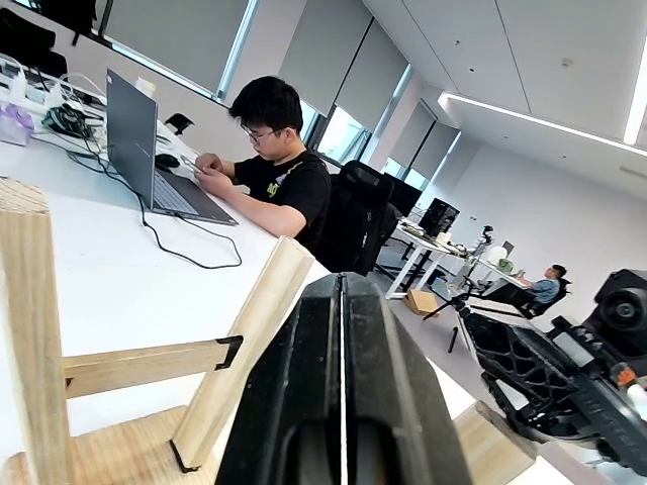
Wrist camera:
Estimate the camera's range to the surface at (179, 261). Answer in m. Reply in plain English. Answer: Looks like 0.543m.
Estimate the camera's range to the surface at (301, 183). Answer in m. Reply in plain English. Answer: Looks like 0.999m.
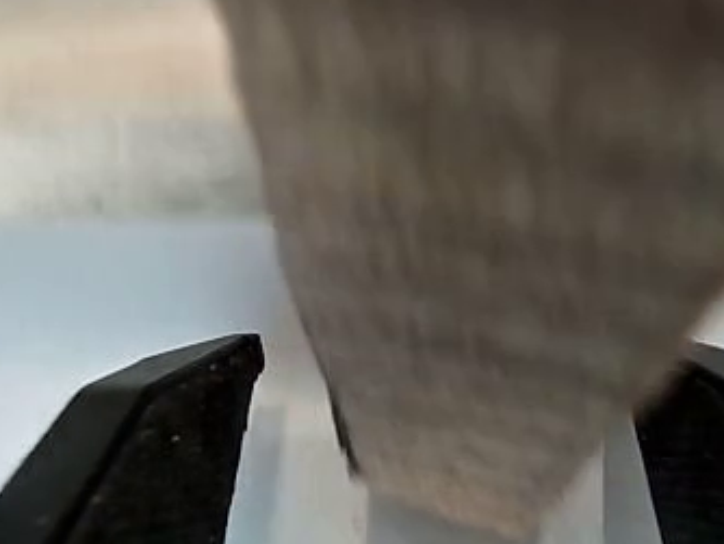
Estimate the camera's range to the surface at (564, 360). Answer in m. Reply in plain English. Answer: Looks like 0.060m.
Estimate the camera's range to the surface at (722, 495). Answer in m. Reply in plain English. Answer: Looks like 0.064m.
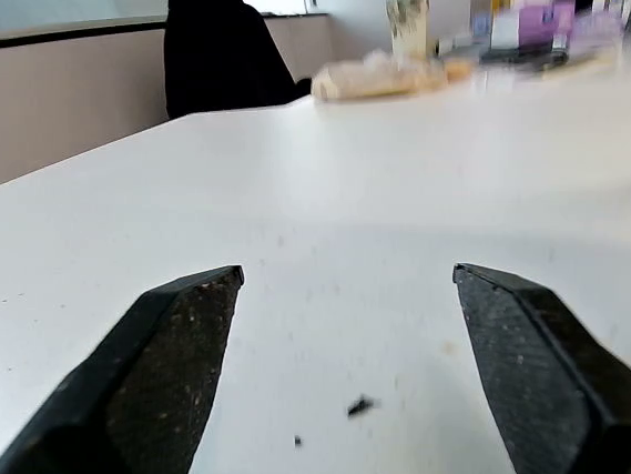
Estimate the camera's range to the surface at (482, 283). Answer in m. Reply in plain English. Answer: Looks like 0.077m.
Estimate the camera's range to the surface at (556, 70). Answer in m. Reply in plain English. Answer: Looks like 0.457m.
